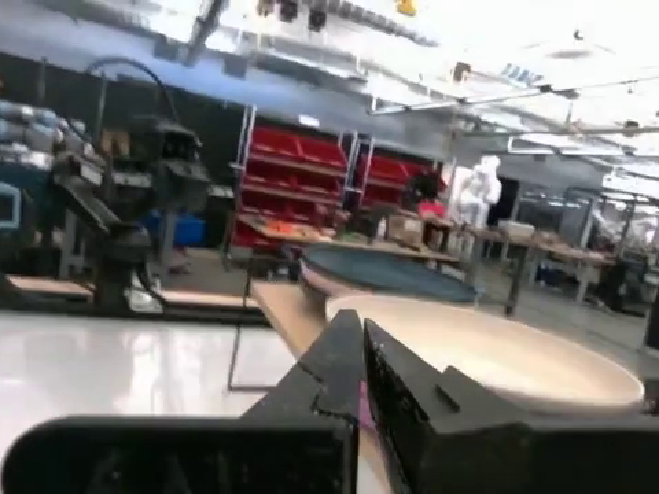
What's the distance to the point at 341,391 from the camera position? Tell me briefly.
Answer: 6.5 cm from the camera.
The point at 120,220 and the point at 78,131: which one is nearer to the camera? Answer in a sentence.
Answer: That would be the point at 120,220.
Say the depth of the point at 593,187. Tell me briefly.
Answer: Roughly 523.1 cm.
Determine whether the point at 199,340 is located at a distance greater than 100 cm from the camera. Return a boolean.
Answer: False
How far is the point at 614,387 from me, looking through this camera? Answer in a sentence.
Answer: Its depth is about 26.6 cm.
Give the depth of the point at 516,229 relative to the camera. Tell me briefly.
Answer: 375.9 cm.
